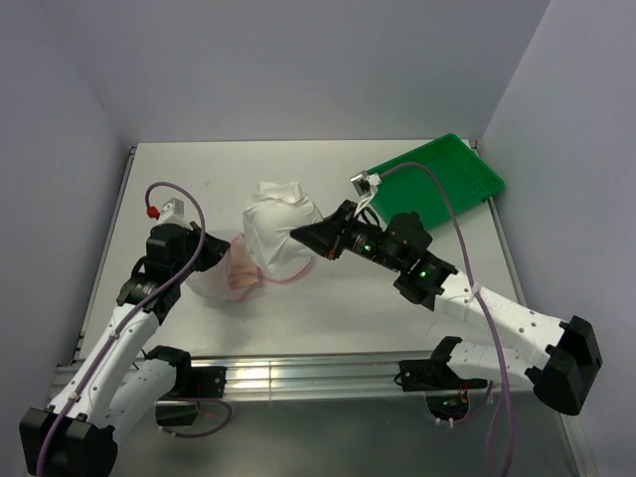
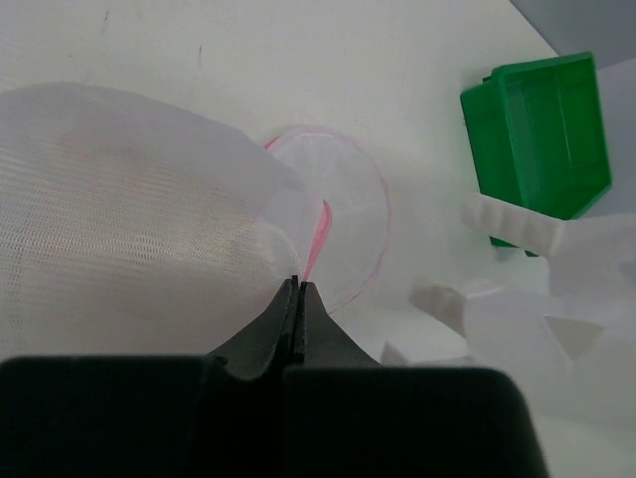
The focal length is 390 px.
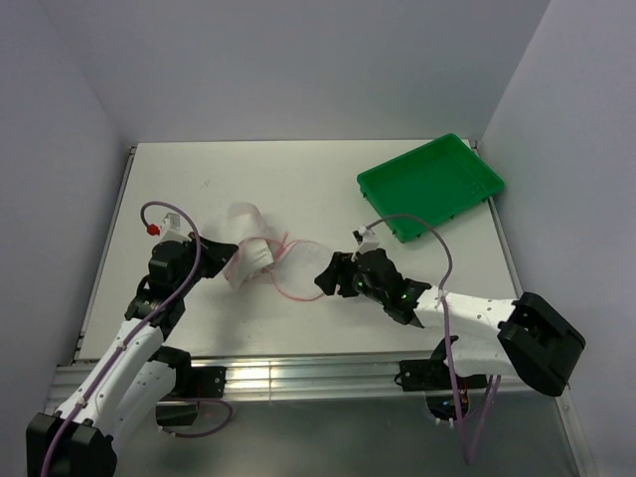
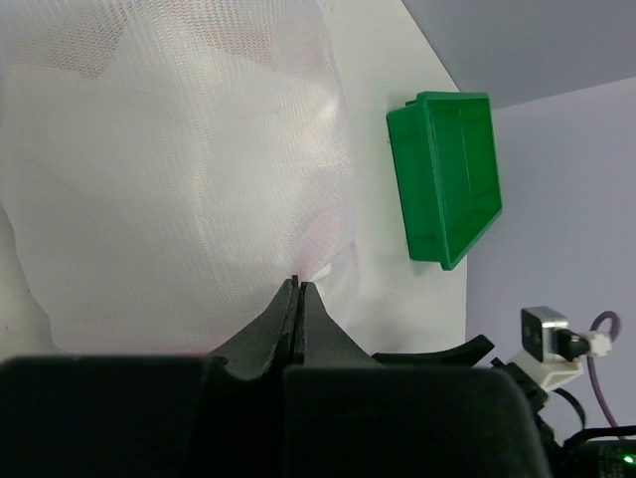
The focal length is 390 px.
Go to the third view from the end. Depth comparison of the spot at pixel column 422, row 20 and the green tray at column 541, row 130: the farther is the green tray at column 541, row 130.
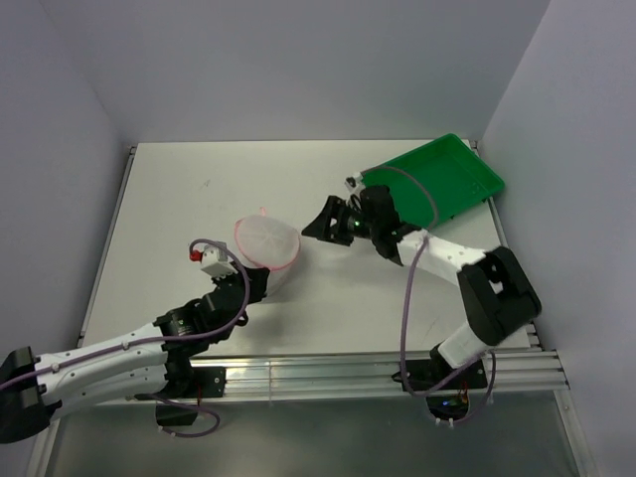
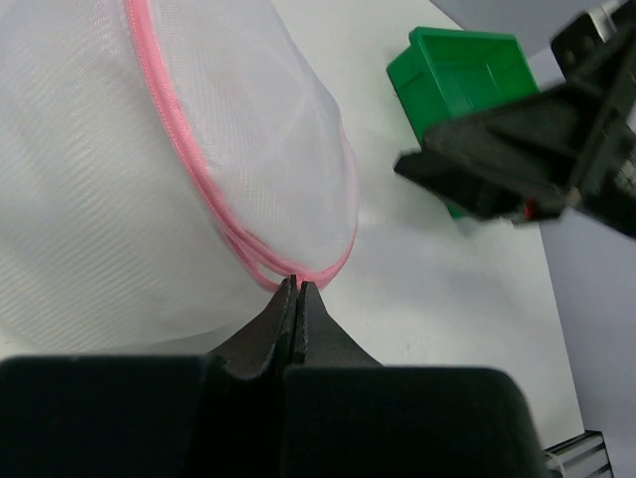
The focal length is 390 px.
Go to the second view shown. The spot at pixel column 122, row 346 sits 24.8 centimetres from the camera.
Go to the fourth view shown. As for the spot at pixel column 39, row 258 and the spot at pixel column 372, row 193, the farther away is the spot at pixel column 372, row 193.
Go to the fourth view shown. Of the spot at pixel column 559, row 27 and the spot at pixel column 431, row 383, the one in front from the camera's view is the spot at pixel column 431, row 383.
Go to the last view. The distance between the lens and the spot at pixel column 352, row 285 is 36.7 centimetres.
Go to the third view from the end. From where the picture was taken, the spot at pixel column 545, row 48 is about 68.4 centimetres away.
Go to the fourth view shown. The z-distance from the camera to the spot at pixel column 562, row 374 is 32.0 centimetres.
